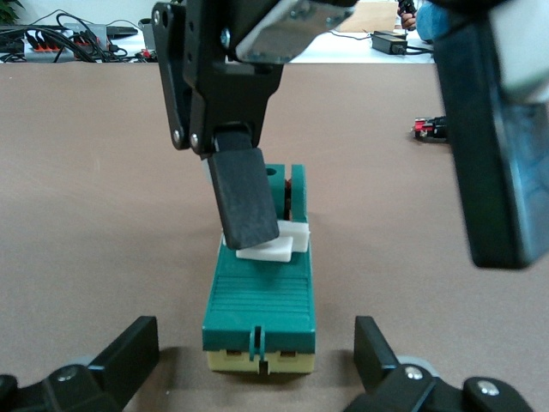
> gap between jaw tips and the white toggle at (x=273, y=249)?
A: 29 millimetres B: 51 millimetres
B
